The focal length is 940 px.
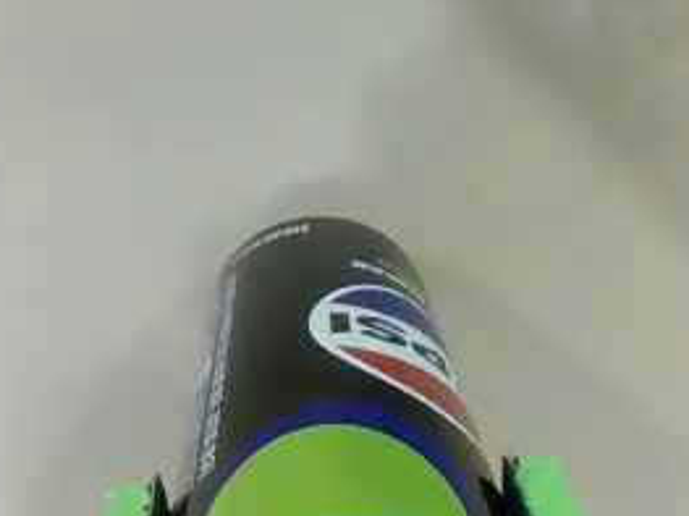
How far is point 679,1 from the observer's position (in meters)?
0.25

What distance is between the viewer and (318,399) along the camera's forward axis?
145mm

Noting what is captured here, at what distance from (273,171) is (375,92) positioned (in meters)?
0.04

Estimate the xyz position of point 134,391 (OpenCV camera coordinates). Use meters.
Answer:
(-0.064, 0.041, 0.283)

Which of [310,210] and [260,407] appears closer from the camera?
[260,407]

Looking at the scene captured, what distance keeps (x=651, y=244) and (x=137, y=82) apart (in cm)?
15.4

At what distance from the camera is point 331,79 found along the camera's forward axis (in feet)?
0.85

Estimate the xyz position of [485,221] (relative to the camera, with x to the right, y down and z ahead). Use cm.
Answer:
(4.0, -1.0, 26.3)

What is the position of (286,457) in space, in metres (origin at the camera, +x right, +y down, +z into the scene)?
(-0.008, 0.028, 0.130)

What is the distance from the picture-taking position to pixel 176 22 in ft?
0.84

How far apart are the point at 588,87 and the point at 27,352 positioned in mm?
185

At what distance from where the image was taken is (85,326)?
27.9 cm

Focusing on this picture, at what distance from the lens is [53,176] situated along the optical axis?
270 millimetres

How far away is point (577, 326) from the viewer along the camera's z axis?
268 millimetres

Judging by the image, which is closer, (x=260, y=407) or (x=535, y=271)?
(x=260, y=407)

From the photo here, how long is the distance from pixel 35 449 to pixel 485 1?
0.20 m

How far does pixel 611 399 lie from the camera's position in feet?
0.89

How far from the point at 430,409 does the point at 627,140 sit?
13.9 cm

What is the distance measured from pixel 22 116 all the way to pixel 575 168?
161 mm

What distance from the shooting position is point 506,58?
253mm
